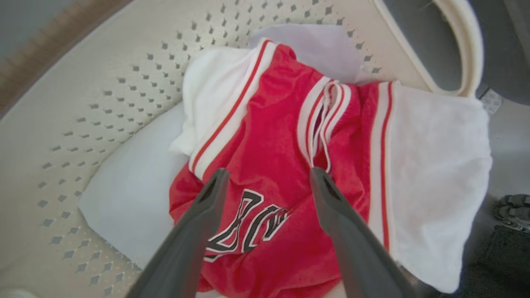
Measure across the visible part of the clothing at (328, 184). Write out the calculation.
Actual size ≈ 19.5 cm
Edges: (190, 156), (473, 214)
Size in pixels = √((473 - 190)² + (214 - 156)²) = 289 px
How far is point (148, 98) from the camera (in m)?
0.18
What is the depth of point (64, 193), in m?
0.16
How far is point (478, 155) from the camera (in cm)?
12.8
